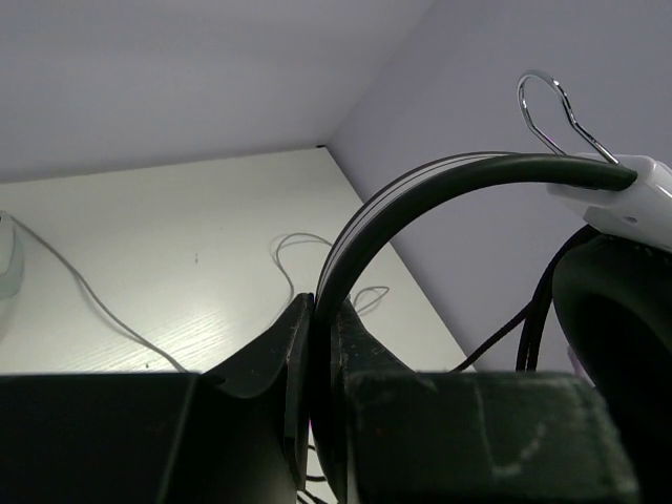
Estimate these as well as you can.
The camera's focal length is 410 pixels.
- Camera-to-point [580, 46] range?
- Around 0.635 m
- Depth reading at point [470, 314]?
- Around 0.895 m
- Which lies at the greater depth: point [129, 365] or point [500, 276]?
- Point [500, 276]
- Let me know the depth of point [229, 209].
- Around 0.753 m
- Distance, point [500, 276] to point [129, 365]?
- Around 0.675 m
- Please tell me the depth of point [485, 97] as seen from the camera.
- Around 0.751 m
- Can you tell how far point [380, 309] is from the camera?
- Around 0.834 m
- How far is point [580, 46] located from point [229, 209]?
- Around 0.637 m
